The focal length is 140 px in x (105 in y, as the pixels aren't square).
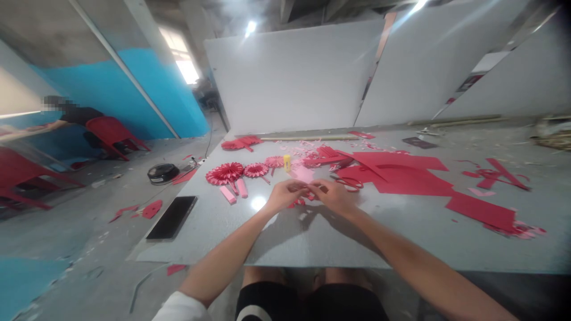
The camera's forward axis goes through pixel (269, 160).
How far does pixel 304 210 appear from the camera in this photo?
42.1cm

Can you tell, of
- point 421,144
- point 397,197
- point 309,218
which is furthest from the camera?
point 421,144

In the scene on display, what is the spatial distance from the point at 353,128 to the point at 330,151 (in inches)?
16.49

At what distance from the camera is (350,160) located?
60.6cm

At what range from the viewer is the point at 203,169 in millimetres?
652

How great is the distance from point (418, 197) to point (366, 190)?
13.2 cm

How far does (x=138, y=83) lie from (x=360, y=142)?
3675 mm

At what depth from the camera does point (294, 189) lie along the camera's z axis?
0.412 meters

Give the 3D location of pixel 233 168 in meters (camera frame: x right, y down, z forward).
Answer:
(-0.148, 0.046, 0.589)

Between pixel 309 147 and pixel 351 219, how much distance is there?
0.510m

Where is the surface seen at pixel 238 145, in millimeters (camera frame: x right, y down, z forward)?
(-179, -115, 828)

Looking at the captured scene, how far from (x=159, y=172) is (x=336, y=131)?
2.265 meters

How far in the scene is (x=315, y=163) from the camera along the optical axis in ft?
2.002

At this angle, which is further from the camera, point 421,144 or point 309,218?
point 421,144

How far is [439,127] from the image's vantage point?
847mm

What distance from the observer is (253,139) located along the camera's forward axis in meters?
0.887

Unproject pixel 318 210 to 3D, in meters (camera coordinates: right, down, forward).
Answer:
(0.144, 0.195, 0.416)

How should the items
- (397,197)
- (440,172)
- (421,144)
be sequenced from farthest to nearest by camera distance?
(421,144) → (440,172) → (397,197)

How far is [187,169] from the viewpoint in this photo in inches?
83.86

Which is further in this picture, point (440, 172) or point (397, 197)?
point (440, 172)

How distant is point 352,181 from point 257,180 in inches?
13.55

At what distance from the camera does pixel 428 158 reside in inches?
23.39

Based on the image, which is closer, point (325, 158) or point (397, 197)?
point (397, 197)
